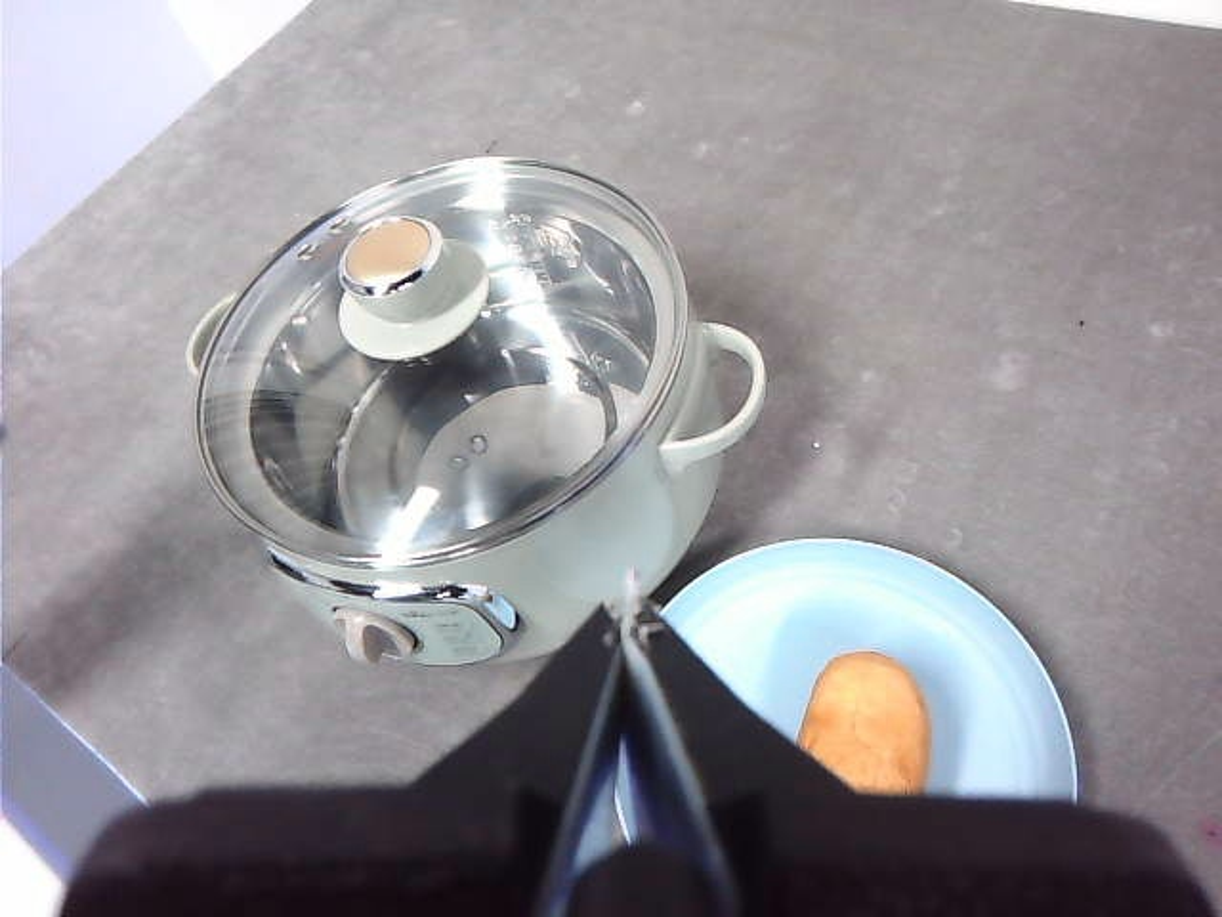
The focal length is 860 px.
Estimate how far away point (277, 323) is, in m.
0.430
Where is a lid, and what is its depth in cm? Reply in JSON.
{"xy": [443, 297], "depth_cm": 37.2}
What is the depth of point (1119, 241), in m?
0.524
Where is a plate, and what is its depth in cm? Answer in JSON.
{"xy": [787, 606], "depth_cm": 43.5}
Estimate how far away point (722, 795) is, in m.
0.076
